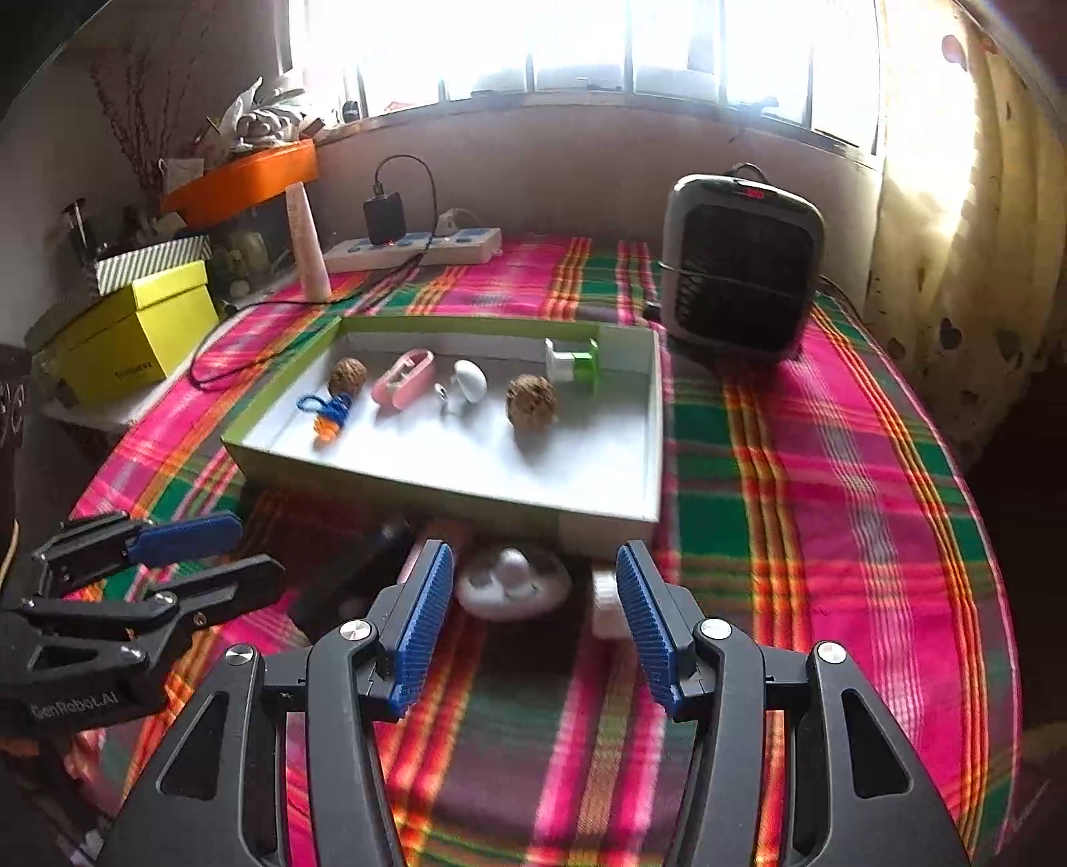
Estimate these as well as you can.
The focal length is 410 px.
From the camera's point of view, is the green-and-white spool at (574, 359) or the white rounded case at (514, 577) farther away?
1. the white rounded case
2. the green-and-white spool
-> 2.
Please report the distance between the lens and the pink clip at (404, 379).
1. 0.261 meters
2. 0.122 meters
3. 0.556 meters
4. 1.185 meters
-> 1.
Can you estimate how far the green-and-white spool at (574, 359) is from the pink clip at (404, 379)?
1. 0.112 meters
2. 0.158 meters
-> 1.
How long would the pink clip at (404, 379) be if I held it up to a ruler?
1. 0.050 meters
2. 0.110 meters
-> 1.
